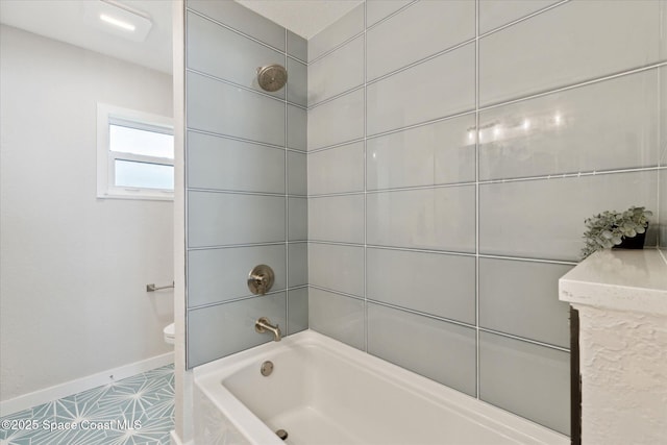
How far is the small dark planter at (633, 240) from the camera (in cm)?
68.7
